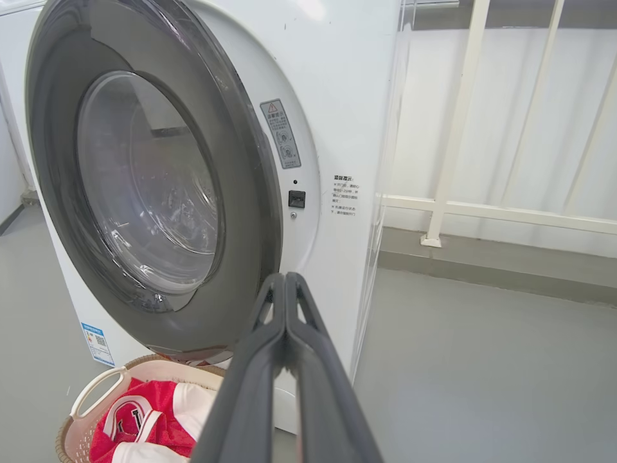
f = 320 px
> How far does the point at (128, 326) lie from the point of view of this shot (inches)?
approximately 19.9 in
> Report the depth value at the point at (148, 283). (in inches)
approximately 19.4 in
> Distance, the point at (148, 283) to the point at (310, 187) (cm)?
approximately 31.4 cm
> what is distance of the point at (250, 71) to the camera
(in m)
approximately 0.382 m
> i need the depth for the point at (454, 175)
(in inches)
approximately 53.4 in
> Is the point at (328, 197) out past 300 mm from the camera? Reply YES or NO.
YES
